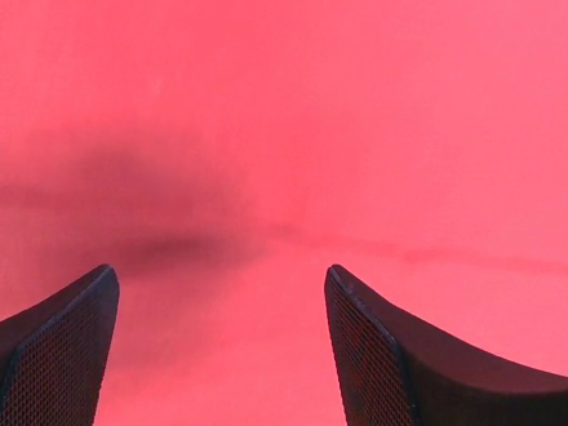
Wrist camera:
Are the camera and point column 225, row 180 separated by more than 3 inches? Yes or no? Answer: yes
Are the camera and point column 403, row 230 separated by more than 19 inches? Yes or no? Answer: no
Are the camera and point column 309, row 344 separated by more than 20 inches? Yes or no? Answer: no
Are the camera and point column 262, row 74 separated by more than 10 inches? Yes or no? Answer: no
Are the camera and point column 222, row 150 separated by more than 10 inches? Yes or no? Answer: no
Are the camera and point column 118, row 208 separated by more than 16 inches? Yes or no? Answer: no
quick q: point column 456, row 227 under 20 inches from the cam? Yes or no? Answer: yes
